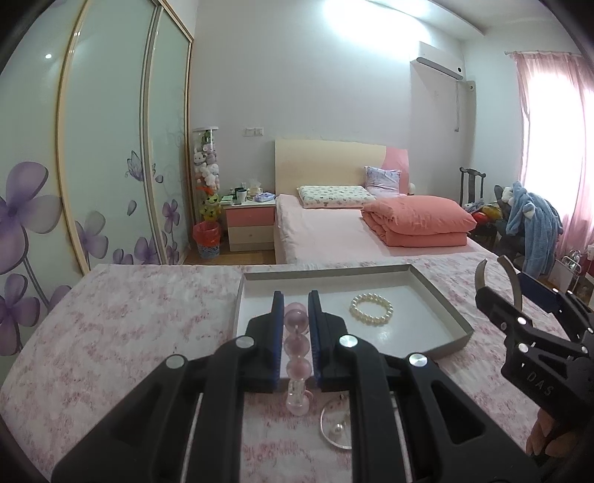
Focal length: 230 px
Q: Kindly provide the distance between the surface at <456, 360> and the surface at <367, 249>. Give it in meters.
A: Straight-line distance, the surface at <456, 360> to the surface at <367, 249>: 1.03m.
Q: Is it the case that the surface at <202, 109> lies farther from the camera than the surface at <367, 249>?
A: yes
Q: Say the depth of the surface at <370, 154>. Give it in meters.
A: Looking through the camera, the surface at <370, 154> is about 2.17m away.
Q: I'm trying to figure out if the surface at <475, 176> or the surface at <456, 360> is closer to the camera. Which?
A: Between the surface at <475, 176> and the surface at <456, 360>, the one closer to the camera is the surface at <456, 360>.
Q: The surface at <384, 143> — depth? Give it in meters.
A: Seen from the camera, the surface at <384, 143> lies at a depth of 2.20m.
Q: how far apart the surface at <370, 154> and the surface at <188, 228>
Give it in meters.
A: The Euclidean distance from the surface at <370, 154> to the surface at <188, 228> measures 2.00m.
